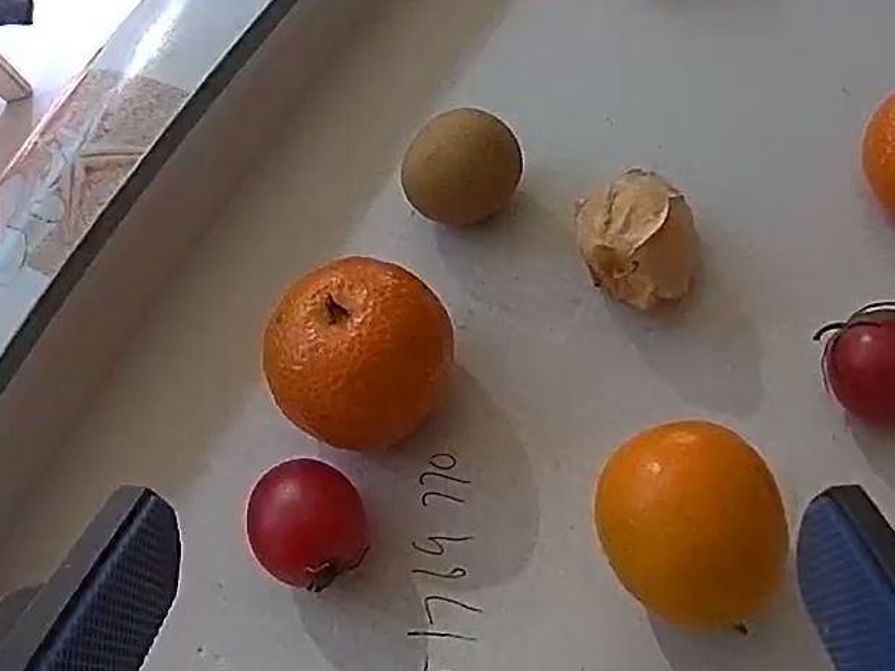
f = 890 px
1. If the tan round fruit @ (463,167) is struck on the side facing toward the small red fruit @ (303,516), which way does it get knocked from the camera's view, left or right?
Right
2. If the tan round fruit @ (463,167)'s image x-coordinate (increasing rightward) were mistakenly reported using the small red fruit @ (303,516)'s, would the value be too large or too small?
Too small
